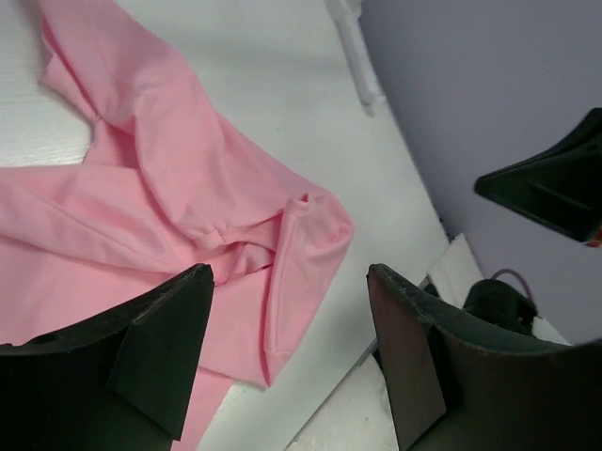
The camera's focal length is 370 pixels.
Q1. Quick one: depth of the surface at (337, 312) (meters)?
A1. 0.417

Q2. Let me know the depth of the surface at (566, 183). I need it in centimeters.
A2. 26.2

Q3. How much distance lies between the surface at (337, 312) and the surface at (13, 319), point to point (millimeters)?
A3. 293

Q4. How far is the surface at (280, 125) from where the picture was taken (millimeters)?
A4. 444

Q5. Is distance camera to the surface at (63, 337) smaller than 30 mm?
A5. No

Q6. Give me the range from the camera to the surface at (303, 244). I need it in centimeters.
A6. 35.3

